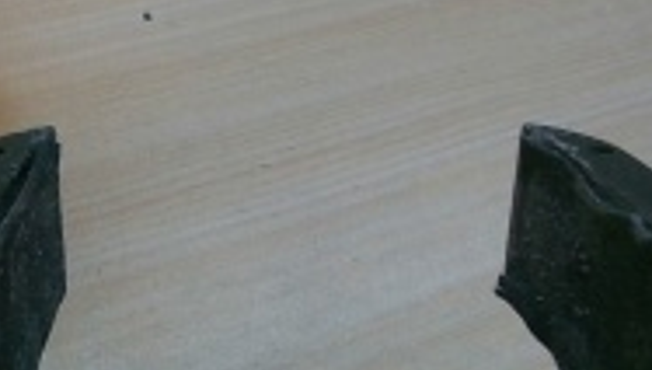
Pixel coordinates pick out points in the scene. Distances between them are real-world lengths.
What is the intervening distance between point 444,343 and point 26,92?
10.8 cm

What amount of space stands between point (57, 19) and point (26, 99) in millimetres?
28

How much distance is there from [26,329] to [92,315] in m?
0.062

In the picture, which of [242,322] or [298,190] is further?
[298,190]

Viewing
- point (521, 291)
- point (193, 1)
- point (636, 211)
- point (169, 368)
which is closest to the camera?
point (636, 211)

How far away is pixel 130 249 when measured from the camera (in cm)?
15.5

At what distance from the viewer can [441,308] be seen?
166 millimetres

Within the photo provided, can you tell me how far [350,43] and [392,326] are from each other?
8.1 cm

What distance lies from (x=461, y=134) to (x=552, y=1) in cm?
6.9

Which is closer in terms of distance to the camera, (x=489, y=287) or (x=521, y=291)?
(x=521, y=291)

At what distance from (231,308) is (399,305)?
0.117 feet

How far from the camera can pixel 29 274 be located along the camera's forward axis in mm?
86

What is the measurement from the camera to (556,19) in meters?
0.233

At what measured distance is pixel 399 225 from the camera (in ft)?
0.575

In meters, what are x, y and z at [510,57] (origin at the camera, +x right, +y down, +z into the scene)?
(0.051, -0.036, 0.217)

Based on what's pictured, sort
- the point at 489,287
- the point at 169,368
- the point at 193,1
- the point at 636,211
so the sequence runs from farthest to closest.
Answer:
the point at 193,1 → the point at 489,287 → the point at 169,368 → the point at 636,211

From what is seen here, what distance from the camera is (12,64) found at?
173 millimetres

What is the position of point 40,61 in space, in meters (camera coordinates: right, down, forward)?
(-0.070, -0.030, 0.176)

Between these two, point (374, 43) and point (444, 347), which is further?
point (374, 43)

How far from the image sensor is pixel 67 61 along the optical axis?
17.8 centimetres

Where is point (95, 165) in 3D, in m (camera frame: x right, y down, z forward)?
(-0.051, -0.004, 0.163)

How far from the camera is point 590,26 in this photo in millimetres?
235

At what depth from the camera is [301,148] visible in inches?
7.11
